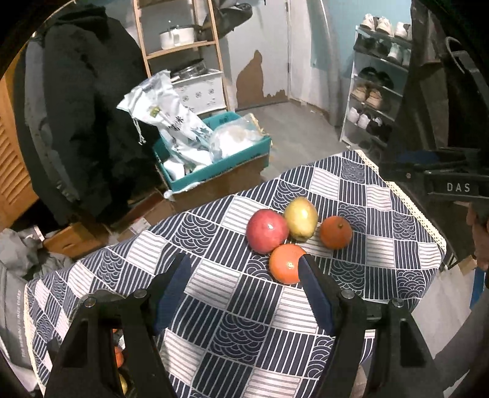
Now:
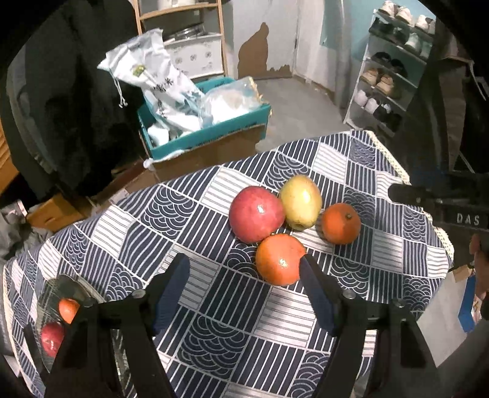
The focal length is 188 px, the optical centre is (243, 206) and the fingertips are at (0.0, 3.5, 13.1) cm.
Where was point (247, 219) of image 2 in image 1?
[260, 235]
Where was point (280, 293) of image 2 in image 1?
[291, 292]
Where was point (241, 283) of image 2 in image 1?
[259, 286]
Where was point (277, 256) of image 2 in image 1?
[286, 262]
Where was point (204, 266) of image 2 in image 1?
[228, 274]
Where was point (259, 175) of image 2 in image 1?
[266, 200]
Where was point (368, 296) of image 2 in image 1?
[365, 290]
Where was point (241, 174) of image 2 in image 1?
[252, 200]
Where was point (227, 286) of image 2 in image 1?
[248, 289]
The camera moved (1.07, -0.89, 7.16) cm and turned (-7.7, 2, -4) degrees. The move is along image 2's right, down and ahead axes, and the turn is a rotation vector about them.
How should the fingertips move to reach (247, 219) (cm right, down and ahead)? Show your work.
Same point in image 1: (260, 235)
Lens distortion: too large to triangulate
Estimated depth: about 21.5 cm
Right of the camera = (x - centre x) * depth / focal length = (247 - 243) * 21.5 / 188 = 0.5 cm
Down from the camera = (y - centre y) * depth / focal length = (219 - 206) * 21.5 / 188 = 1.5 cm
From the fingertips = (right, down, depth) - fingertips = (0.5, 1.5, 21.5) - (0.0, 3.5, 13.1) = (0.5, -2.0, 8.4) cm
Between the fingers? no
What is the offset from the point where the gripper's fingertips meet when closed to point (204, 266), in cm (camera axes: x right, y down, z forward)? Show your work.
Same point in image 1: (228, 274)
Lens distortion: too large to triangulate
Estimated depth: about 24.1 cm
Right of the camera: about -5.2 cm
Down from the camera: about 8.1 cm
From the fingertips = (right, down, depth) - fingertips = (-5.2, 8.1, 24.1) - (0.0, 3.5, 13.1) = (-5.2, 4.6, 11.0) cm
Between the fingers? no
